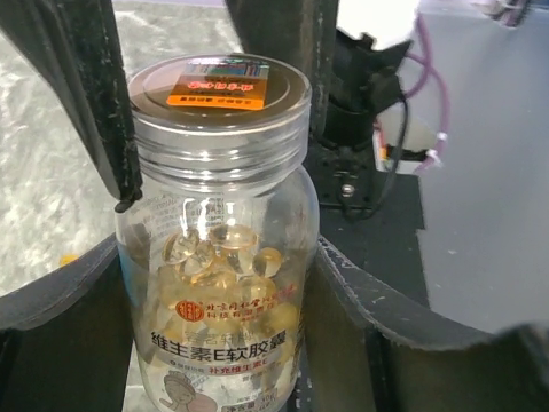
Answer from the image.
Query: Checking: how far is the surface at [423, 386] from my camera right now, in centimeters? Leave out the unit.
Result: 5
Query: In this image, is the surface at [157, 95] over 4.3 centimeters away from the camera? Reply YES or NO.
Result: YES
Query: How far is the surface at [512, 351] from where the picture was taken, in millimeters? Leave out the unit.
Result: 39
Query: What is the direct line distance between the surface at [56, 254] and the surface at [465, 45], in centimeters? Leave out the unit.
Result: 57
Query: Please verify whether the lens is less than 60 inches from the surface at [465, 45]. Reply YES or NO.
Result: YES
